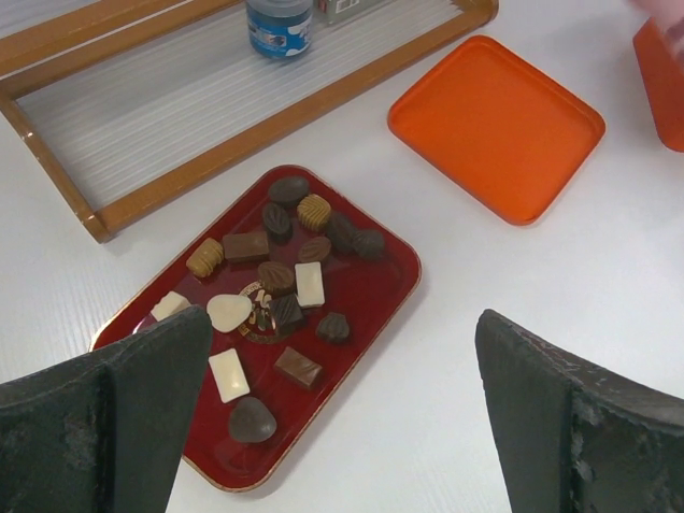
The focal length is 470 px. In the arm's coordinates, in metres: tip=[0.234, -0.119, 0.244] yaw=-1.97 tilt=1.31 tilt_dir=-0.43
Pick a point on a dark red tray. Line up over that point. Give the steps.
Dark red tray: pixel (369, 287)
Where the gripper would land: (310, 404)
Gap right in the picture: about 0.045 m
Gap up in the picture: about 0.098 m
Picture right, in the arm's axes = (cos(yaw), sin(yaw)) = (cos(-1.97), sin(-1.97)) = (-0.389, -0.921)
Picture up, in the arm's axes = (-sin(yaw), cos(yaw)) = (0.921, -0.389)
Move = gap right * picture right + gap up * picture up = 0.045 * (-0.389, -0.921) + 0.098 * (0.921, -0.389) = (0.073, -0.080) m
New position = tip + move = (0.234, -0.119) + (0.073, -0.080) = (0.307, -0.199) m
Length of the move = sqrt(0.073^2 + (-0.080)^2) = 0.108 m
Lined up already (within 0.02 m)? 0.108 >= 0.02, so no
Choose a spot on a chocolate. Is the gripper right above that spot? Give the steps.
Chocolate: pixel (296, 366)
Where the gripper would land: (310, 404)
Gap right in the picture: about -0.013 m
Gap up in the picture: about 0.026 m
Picture right, in the arm's axes = (cos(yaw), sin(yaw)) = (cos(-1.97), sin(-1.97)) = (-0.389, -0.921)
Picture up, in the arm's axes = (-sin(yaw), cos(yaw)) = (0.921, -0.389)
Move = gap right * picture right + gap up * picture up = -0.013 * (-0.389, -0.921) + 0.026 * (0.921, -0.389) = (0.029, 0.002) m
New position = tip + move = (0.234, -0.119) + (0.029, 0.002) = (0.263, -0.117) m
Length of the move = sqrt(0.029^2 + 0.002^2) = 0.029 m
Lined up (within 0.02 m)? 0.029 >= 0.02, so no
